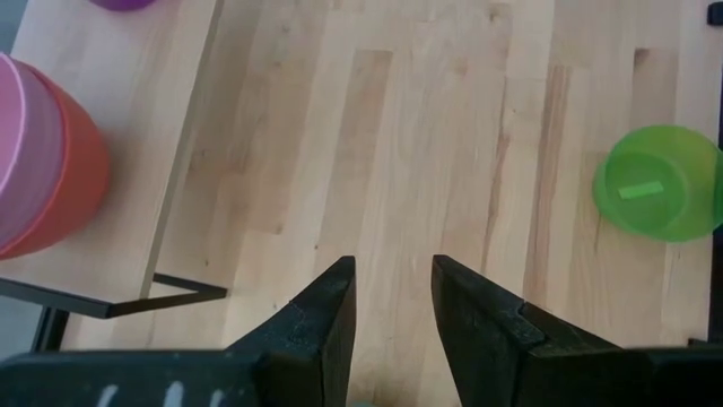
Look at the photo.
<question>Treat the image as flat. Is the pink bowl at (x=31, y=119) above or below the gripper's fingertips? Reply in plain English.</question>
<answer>In the image, the pink bowl at (x=31, y=119) is above the gripper's fingertips.</answer>
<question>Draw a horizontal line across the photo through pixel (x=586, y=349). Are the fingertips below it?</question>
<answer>No.</answer>
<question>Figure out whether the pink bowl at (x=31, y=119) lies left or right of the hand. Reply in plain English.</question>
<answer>For the pink bowl at (x=31, y=119), it's left.</answer>
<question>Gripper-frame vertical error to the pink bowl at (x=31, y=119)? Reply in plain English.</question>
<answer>Offset is 30 millimeters up.</answer>
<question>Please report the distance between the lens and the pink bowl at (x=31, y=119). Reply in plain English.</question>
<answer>Estimated at 223 millimeters.</answer>
